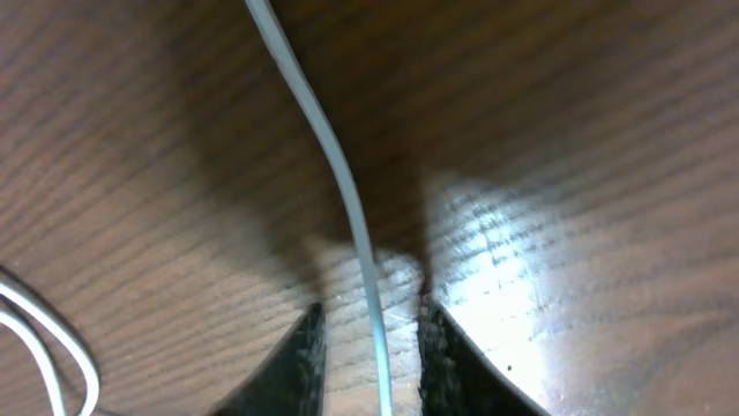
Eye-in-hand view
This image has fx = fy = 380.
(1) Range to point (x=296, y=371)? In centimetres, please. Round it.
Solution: 6 centimetres
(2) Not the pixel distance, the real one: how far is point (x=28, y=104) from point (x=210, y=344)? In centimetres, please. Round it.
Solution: 8 centimetres
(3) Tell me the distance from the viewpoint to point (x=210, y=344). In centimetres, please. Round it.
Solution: 11 centimetres
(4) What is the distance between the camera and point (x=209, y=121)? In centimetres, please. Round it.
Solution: 8 centimetres
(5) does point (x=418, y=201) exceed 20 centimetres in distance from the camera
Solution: No
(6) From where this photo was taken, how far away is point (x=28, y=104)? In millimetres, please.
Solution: 82 millimetres
